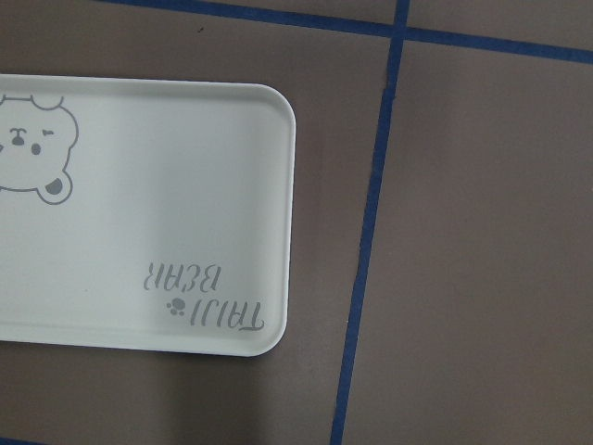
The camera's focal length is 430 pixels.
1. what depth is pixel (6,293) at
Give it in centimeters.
37.0
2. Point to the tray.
(139,223)
